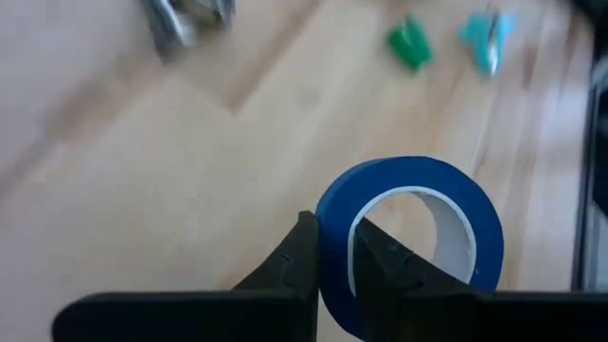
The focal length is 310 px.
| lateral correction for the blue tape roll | right |
